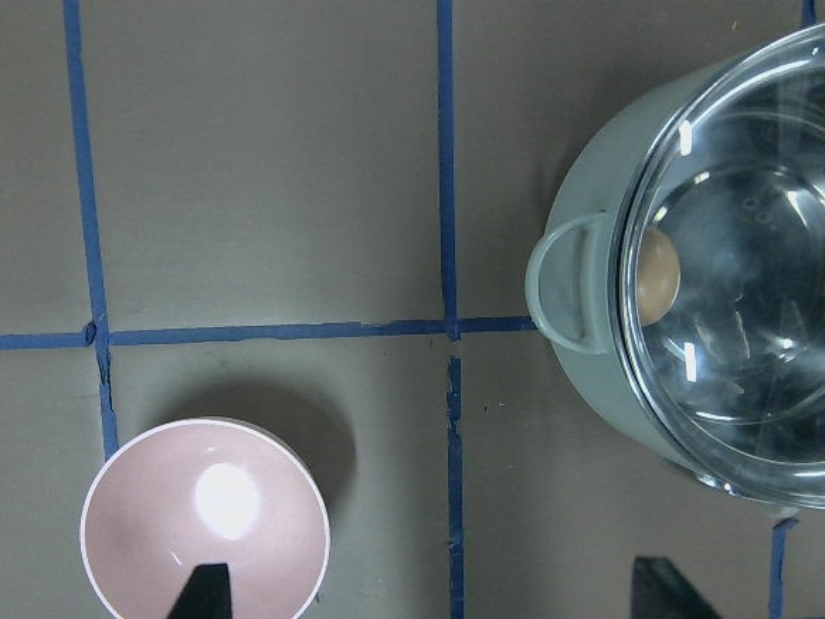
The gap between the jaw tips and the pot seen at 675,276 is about twenty-nine centimetres.
